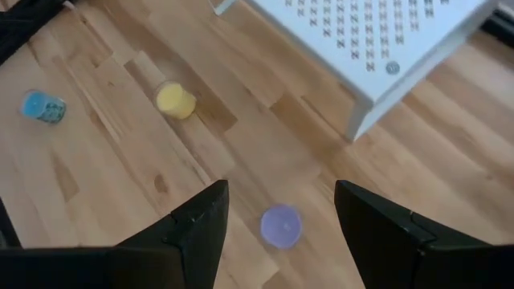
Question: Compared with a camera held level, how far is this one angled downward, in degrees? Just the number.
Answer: 72

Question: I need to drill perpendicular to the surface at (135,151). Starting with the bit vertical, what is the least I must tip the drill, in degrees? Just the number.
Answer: 0

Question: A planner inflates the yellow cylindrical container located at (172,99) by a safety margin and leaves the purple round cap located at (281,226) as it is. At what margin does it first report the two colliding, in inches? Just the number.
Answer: 7.4

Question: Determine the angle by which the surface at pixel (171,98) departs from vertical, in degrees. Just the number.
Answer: 85

